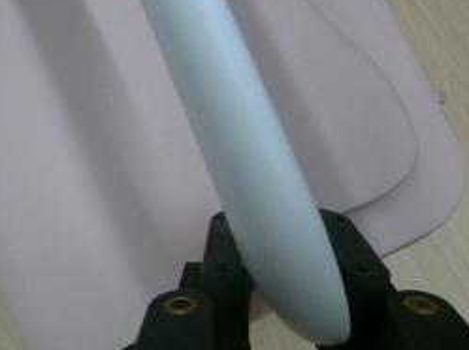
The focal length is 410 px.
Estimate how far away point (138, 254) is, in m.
0.119
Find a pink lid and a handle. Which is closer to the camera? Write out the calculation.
Pink lid: pixel (76, 160), depth ≈ 12.0 cm
Handle: pixel (257, 168), depth ≈ 6.8 cm
Depths: 6.8 < 12.0
Closer to the camera: handle
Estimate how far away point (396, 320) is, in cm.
6.8
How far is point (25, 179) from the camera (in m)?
0.118
